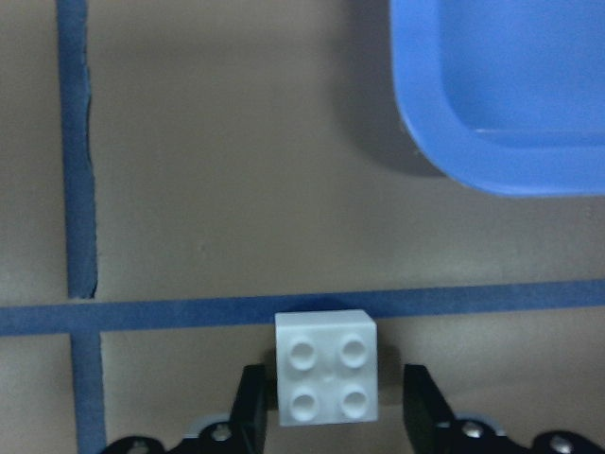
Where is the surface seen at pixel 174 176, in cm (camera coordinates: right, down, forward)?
(-4.8, -1.8, 15.9)

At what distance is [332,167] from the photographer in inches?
6.37

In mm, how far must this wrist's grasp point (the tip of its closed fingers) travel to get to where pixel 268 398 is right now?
26

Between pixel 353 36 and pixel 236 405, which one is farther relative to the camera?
pixel 353 36

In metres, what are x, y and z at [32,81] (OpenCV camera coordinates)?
(-0.097, -0.051, 0.155)

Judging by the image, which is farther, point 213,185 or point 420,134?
point 213,185

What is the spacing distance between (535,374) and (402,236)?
7.5 centimetres

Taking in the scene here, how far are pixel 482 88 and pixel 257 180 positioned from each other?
0.092m

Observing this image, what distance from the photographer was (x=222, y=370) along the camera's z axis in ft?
0.529

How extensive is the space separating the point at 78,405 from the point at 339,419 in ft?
0.310

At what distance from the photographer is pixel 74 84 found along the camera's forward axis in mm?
155

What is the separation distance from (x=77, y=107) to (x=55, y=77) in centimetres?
1.3

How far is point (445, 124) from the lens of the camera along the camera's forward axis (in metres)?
0.128

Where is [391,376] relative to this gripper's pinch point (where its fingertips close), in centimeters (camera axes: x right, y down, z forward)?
(2.0, -0.1, 0.5)

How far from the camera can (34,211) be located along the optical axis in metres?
0.156

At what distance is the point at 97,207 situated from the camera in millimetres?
157

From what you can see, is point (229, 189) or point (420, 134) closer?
point (420, 134)

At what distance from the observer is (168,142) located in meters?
0.158

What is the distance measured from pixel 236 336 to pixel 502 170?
0.106 m

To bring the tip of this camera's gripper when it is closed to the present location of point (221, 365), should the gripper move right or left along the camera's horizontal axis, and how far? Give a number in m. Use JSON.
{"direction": "left", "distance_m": 0.043}

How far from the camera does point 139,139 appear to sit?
158 mm

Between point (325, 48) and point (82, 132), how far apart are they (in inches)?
3.65

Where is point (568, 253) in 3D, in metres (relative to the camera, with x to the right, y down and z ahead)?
(0.102, 0.010, 0.169)

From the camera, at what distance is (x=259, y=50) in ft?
0.523
